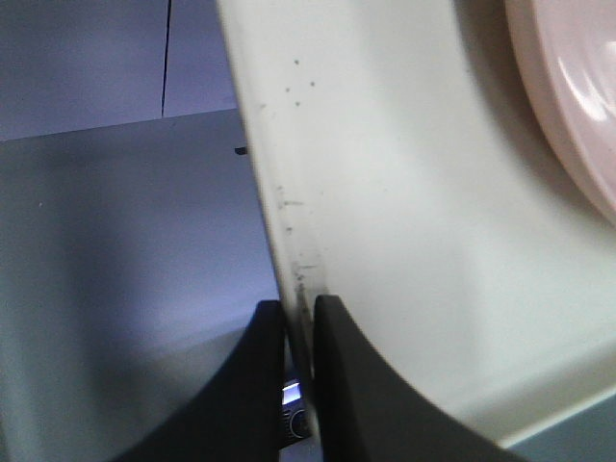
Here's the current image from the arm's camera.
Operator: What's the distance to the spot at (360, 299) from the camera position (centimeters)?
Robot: ~13.1 cm
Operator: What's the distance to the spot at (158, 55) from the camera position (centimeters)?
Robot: ~73.6 cm
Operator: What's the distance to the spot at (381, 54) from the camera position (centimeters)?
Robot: ~13.2 cm
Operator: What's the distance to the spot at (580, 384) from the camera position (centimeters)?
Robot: ~15.4 cm
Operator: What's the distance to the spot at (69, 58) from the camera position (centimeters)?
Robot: ~67.5 cm
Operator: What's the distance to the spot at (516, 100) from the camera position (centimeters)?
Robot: ~14.6 cm
